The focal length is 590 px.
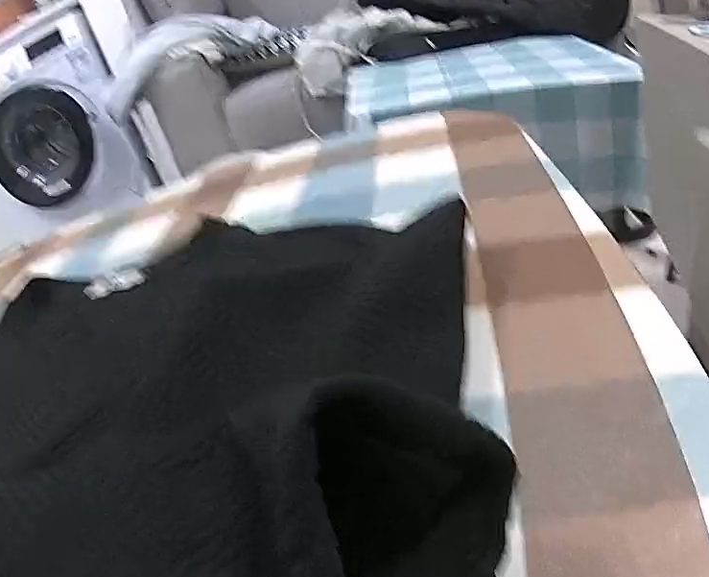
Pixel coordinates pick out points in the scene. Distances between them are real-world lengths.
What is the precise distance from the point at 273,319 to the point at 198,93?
172.3 cm

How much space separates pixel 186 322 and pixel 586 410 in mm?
221

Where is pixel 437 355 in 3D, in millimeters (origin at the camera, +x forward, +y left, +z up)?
(264, -37, -30)

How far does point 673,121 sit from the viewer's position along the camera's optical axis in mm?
776

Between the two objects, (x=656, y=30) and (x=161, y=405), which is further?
(x=656, y=30)

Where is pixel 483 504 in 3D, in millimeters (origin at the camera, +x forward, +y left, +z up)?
(175, -42, -67)

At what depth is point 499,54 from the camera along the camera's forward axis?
4.608ft

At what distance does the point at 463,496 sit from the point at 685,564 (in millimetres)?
80

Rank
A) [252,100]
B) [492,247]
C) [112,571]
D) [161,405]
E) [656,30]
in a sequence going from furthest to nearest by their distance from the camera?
[252,100] > [656,30] > [492,247] > [161,405] > [112,571]

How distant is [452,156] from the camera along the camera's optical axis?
0.509 meters

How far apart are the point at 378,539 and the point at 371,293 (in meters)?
0.155

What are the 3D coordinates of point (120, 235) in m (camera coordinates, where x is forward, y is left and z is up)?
(0.568, 0.234, 0.063)

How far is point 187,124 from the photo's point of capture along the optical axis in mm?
1875

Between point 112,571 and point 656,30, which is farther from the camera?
point 656,30

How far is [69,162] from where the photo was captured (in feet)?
6.868

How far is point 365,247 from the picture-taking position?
0.359 metres

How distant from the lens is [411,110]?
1.115 m

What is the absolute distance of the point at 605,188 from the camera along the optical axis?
3.719 feet

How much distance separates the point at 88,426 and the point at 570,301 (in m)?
0.258

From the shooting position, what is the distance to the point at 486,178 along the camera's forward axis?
17.59 inches

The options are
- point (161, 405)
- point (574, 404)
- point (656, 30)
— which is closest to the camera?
point (574, 404)

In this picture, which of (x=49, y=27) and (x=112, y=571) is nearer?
(x=112, y=571)

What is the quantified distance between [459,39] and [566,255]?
4.790 ft
